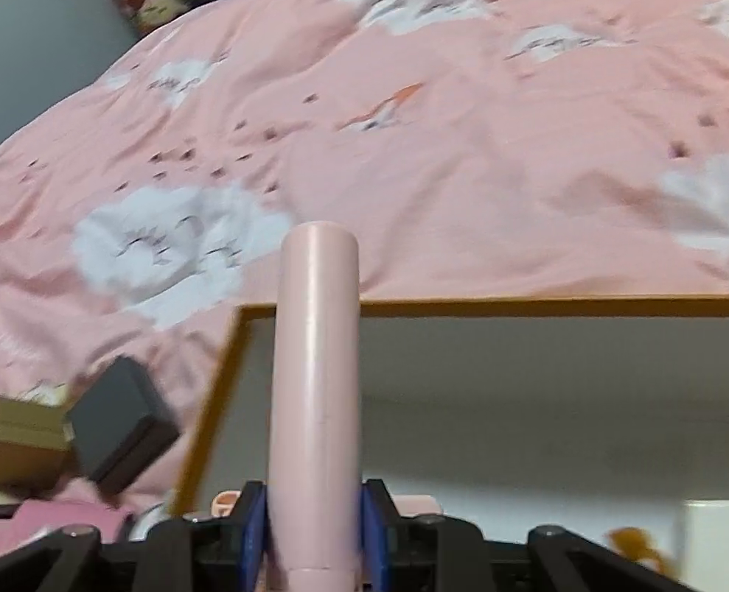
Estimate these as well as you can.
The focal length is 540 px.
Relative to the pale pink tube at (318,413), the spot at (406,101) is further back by 16.8in.
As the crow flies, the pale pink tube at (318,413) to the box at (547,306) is 4.5in.
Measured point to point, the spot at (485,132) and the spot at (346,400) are 13.2in apart.
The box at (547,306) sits 8.4in from the camera.
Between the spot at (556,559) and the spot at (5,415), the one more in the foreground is the spot at (556,559).
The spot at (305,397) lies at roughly 5.6in from the camera.
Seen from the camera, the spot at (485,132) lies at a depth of 16.7in.
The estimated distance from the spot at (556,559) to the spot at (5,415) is 15.6in.
